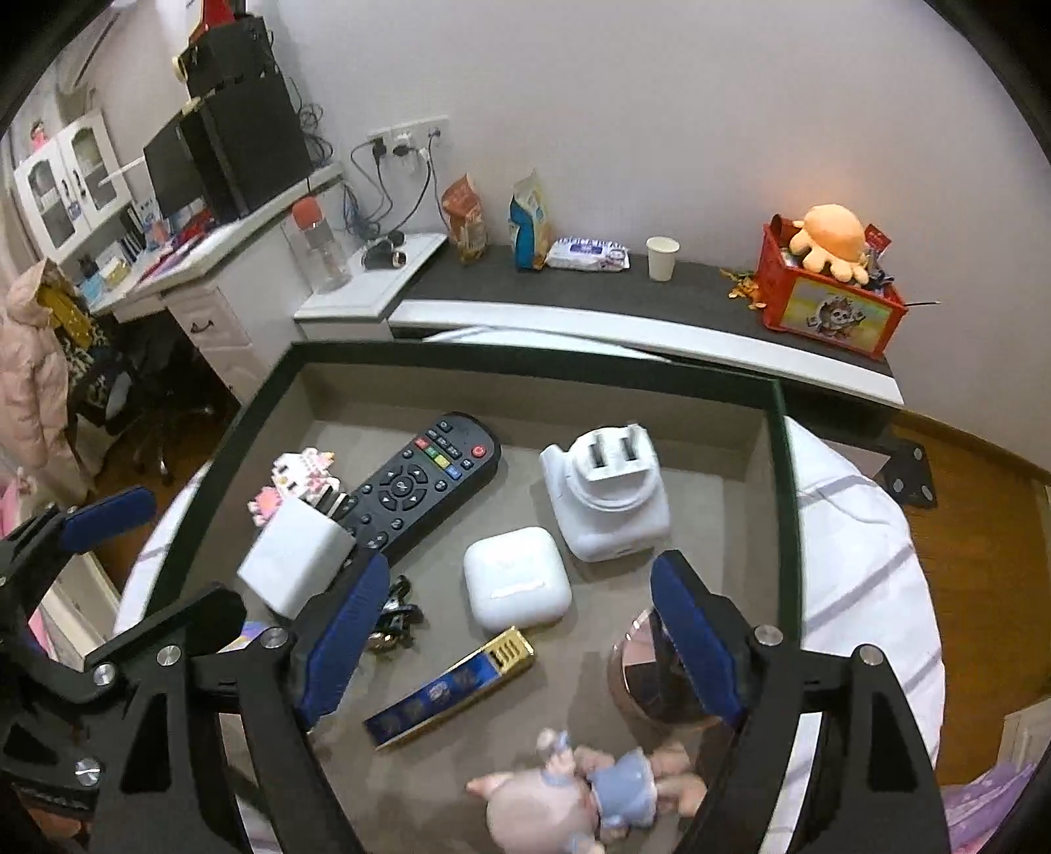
**Question:** Does the right side of the frame lie nearer to the dark-rimmed grey tray located at (779, 460) than the left side does?
**Answer:** yes

**Question:** If this photo were mirrored horizontally, would the white charger block located at (296, 559) appear to the right or left of the blue-and-gold lighter?
**Answer:** right

**Question:** Which half of the picture would contain the white charger block located at (296, 559), left or right, after a flip that keeps the left and right edges where they are?
**Answer:** left

